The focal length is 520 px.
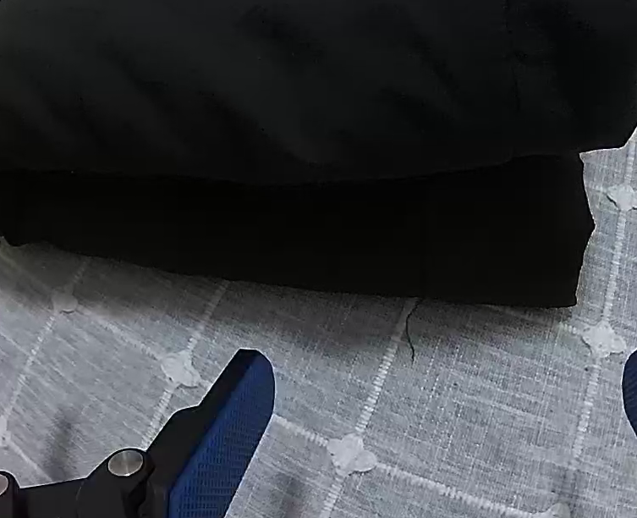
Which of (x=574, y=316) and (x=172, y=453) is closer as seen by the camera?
(x=172, y=453)

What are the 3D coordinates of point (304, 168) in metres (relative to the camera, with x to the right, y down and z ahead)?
(-0.004, -0.021, 0.124)

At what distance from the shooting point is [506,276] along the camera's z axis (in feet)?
0.515

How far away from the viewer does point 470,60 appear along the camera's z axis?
108 millimetres

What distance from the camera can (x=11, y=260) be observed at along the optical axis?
22.0 centimetres

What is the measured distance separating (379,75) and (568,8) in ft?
0.154

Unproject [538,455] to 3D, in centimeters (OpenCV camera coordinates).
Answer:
(6.6, 6.4, 14.6)

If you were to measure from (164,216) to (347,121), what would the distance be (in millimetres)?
89

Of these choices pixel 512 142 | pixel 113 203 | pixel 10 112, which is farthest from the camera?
pixel 113 203

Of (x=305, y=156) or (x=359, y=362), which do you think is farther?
(x=359, y=362)

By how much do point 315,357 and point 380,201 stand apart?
5.7 cm

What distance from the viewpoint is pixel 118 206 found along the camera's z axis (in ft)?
0.603

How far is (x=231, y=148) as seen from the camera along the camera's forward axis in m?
0.126

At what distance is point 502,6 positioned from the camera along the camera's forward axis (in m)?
0.103

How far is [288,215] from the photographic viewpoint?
0.168 metres

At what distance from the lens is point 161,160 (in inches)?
5.33

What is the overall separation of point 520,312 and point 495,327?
0.011 meters

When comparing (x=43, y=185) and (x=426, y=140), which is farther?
(x=43, y=185)

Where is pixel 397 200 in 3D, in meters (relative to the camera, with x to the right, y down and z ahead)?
(0.024, -0.018, 0.155)

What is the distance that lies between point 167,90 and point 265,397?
0.079 meters

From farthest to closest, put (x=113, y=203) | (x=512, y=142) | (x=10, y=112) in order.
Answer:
(x=113, y=203), (x=10, y=112), (x=512, y=142)

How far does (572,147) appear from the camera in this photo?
11.6 centimetres
